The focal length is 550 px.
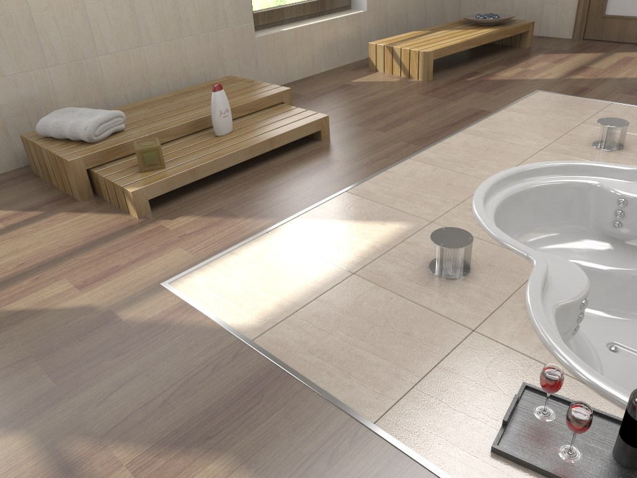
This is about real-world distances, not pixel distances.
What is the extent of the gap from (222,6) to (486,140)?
2.03 metres

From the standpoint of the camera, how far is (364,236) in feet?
7.43

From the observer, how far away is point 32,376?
167 cm

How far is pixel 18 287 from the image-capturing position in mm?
2102

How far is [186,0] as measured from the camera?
3.58 meters

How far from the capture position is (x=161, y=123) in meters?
3.02

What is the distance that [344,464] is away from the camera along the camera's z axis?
134 centimetres

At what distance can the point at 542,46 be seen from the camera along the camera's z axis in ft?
16.3

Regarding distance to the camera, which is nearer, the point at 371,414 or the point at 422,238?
the point at 371,414

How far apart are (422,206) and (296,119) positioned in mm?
1090

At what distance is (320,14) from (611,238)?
307 cm

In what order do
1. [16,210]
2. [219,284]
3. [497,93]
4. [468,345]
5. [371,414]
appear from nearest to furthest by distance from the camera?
[371,414], [468,345], [219,284], [16,210], [497,93]

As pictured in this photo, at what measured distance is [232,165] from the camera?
2.82 meters

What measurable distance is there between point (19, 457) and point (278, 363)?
2.35 ft

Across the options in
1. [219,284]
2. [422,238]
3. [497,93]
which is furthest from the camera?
[497,93]

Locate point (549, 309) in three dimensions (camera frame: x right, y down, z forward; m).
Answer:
(0.78, 0.24, 1.87)

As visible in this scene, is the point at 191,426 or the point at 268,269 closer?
the point at 191,426

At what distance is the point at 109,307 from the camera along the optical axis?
1.95 metres

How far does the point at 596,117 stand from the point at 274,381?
2.73m

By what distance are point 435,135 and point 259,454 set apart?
7.59 ft

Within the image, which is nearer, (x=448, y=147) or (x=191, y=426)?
(x=191, y=426)

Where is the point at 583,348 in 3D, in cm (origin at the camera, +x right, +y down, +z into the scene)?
(105, 43, 219)

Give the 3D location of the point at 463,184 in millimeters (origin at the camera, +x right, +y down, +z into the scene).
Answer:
(689, -259, 2629)
